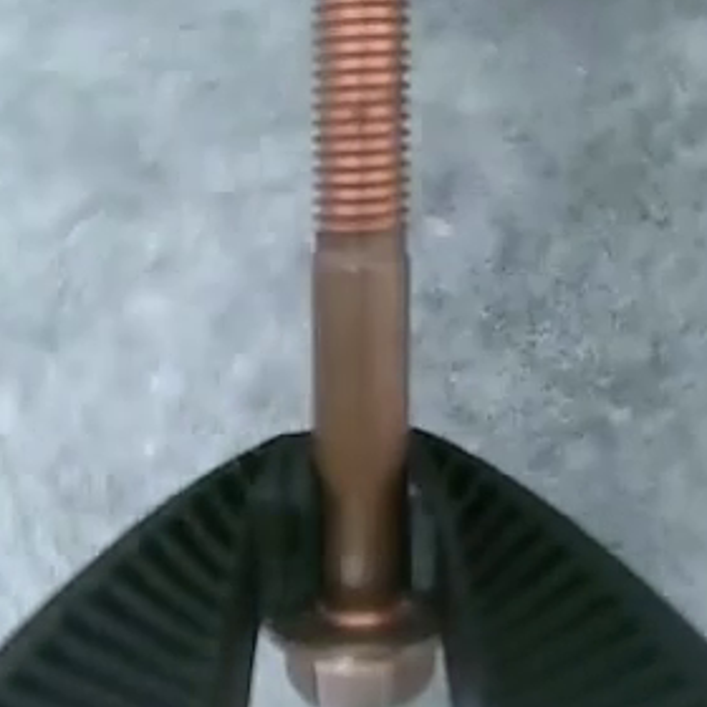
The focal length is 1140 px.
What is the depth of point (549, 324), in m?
0.213
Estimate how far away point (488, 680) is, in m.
0.091
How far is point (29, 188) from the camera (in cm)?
20.4
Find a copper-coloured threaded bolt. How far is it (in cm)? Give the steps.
Position in the image: (362, 266)
Edge pixels: (314, 276), (407, 276)
Span in the image = 407 - 314 = 93 px
Actual span ≈ 1.0 cm
Distance from the camera = focal length × actual span / span in the image = 1140 × 1.0 / 93 = 12.3 cm
